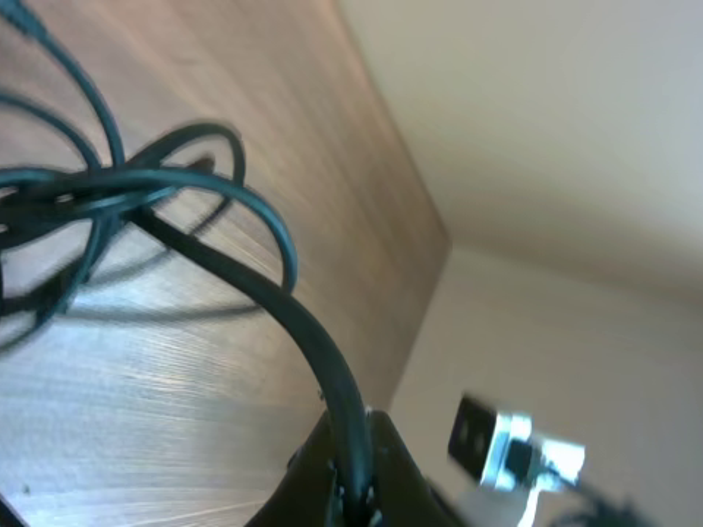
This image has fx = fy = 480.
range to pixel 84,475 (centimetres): 35
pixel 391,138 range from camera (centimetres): 62
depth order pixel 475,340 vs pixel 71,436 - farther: pixel 475,340
